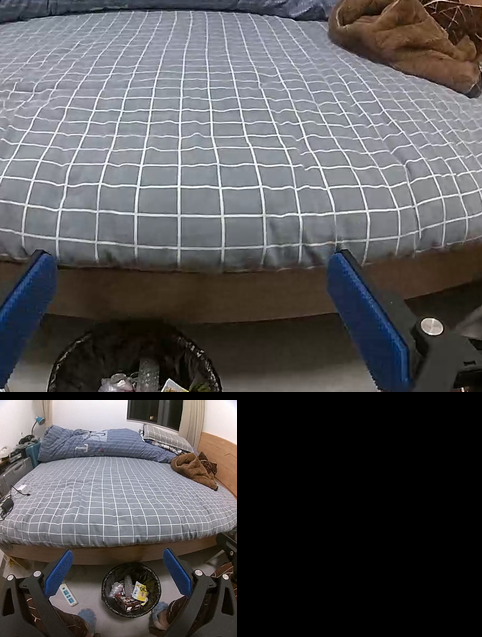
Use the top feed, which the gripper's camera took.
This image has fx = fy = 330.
camera depth of the point at column 285, row 373 (centimetres): 72
camera depth of the point at column 35, row 364 (centimetres): 64
camera depth of the point at column 310, row 260 (centimetres): 41
